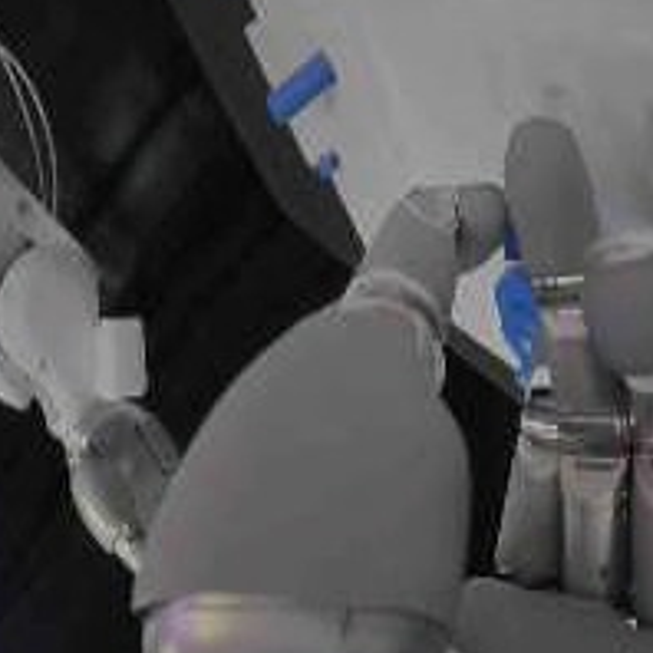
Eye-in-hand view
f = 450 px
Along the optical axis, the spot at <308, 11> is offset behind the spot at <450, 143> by 4 cm.
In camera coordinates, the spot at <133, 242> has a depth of 125 cm.
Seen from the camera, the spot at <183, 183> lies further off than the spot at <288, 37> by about 96 cm.
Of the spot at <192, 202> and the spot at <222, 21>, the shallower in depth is the spot at <222, 21>.
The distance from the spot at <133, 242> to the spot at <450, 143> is 122 cm.
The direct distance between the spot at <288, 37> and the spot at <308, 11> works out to 4 cm.
